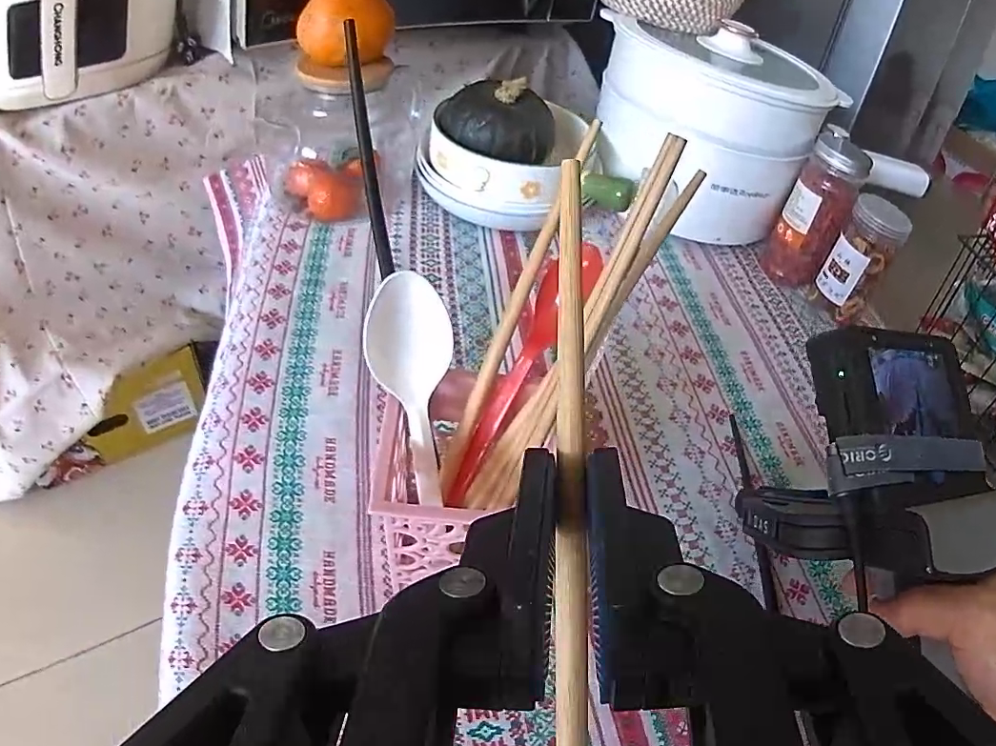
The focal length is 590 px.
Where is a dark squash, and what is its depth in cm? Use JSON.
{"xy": [497, 119], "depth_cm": 46.7}
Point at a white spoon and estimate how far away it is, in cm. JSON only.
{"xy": [407, 330], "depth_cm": 22.5}
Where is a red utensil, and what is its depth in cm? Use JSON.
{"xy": [486, 441], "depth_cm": 25.9}
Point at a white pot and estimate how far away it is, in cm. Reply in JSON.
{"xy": [745, 106], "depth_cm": 45.8}
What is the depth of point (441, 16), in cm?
58.0
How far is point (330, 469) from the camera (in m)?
0.309
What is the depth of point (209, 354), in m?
0.607
